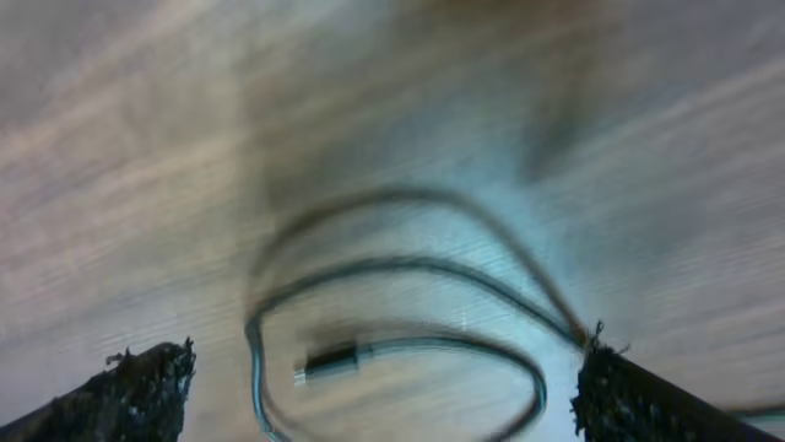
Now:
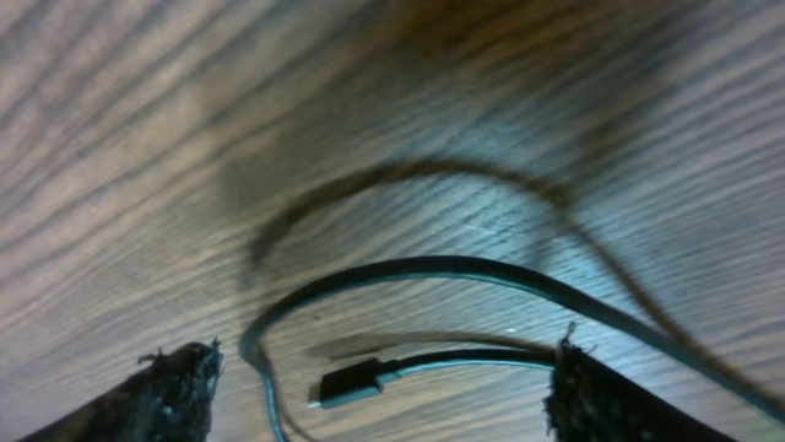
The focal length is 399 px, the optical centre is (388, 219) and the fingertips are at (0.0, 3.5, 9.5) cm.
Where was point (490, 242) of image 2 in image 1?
[455, 252]
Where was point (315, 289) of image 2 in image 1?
[318, 278]
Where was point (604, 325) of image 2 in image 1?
[533, 325]
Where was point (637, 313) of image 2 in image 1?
[557, 318]
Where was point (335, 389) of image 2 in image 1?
[320, 362]
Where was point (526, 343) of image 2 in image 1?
[477, 335]
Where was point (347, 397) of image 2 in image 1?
[330, 369]
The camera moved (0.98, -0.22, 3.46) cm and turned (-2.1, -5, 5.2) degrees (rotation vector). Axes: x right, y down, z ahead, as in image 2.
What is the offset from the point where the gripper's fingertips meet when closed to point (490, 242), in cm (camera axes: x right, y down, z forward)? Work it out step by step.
Match in image 1: (455, 252)
Lens distortion: small
Without the rotation = (455, 252) rotated by (2.1, 5, -5.2) degrees = (493, 230)
Parallax in y = 230 - 242 = -12 px
Pixels from centre = 230 - 219 = 11 px
Depth = (focal length * move down - pixels from centre * move ahead) / parallax = (399 * (-0.22) - 11 * 3.46) / (-12) = (-87.78 - 38.06) / (-12) = -125.84 / (-12) = 10.5 cm
Right of the camera = (x - centre x) * depth / focal length = (490 - 388) * 10.5 / 399 = 2.7 cm
Down from the camera = (y - centre y) * depth / focal length = (242 - 219) * 10.5 / 399 = 0.6 cm
From the fingertips = (right, down, depth) - fingertips = (2.7, 0.6, 10.5) - (0.0, 3.5, 9.5) = (2.7, -2.9, 1.0) cm
Between the fingers? no
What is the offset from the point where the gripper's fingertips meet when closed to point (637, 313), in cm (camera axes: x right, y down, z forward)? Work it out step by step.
Match in image 1: (557, 318)
Lens distortion: small
Without the rotation = (557, 318) rotated by (2.1, 5, -5.2) degrees = (606, 289)
Parallax in x = 606 - 637 = -31 px
Pixels from centre = 606 - 388 = 218 px
Depth = (focal length * move right - pixels from centre * move ahead) / parallax = (399 * 0.98 - 218 * 3.46) / (-31) = (391.02 - 754.28) / (-31) = -363.26 / (-31) = 11.7 cm
Right of the camera = (x - centre x) * depth / focal length = (637 - 388) * 11.7 / 399 = 7.3 cm
Down from the camera = (y - centre y) * depth / focal length = (313 - 219) * 11.7 / 399 = 2.8 cm
From the fingertips = (right, down, depth) - fingertips = (7.3, 2.8, 11.7) - (0.0, 3.5, 9.5) = (7.3, -0.7, 2.2) cm
Between the fingers? no
